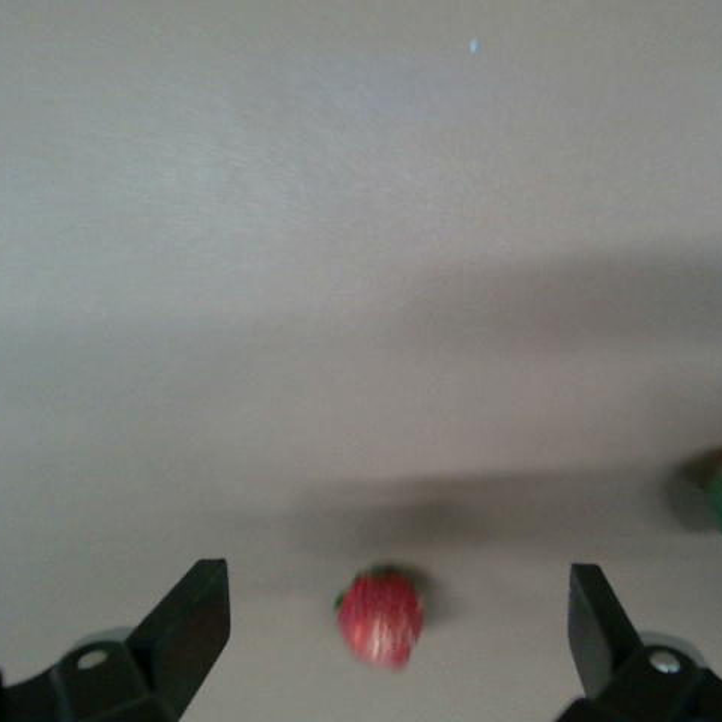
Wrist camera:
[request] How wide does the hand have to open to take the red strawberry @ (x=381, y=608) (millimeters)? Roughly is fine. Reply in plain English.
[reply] The estimated width of the red strawberry @ (x=381, y=608) is 31 millimetres.
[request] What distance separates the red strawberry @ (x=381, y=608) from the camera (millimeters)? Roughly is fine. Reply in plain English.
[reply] Measured from the camera, the red strawberry @ (x=381, y=608) is 211 millimetres away.
